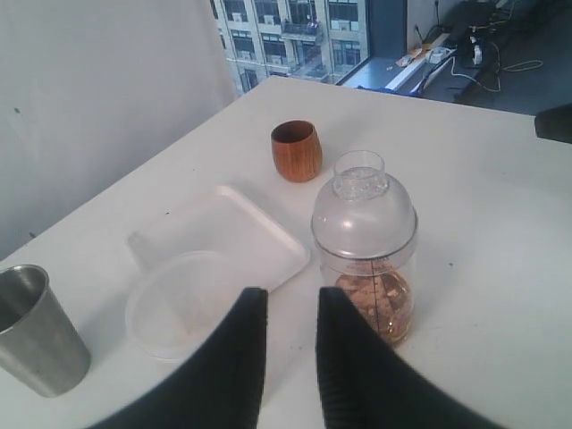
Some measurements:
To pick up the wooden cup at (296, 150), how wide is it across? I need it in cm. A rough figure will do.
Roughly 8 centimetres
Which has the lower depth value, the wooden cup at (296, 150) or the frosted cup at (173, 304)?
The frosted cup
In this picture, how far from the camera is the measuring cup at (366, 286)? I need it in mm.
Roughly 358 millimetres
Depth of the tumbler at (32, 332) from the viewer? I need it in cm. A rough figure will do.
Roughly 41 centimetres
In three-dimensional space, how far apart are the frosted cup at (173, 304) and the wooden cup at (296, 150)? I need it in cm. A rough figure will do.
Roughly 28 centimetres
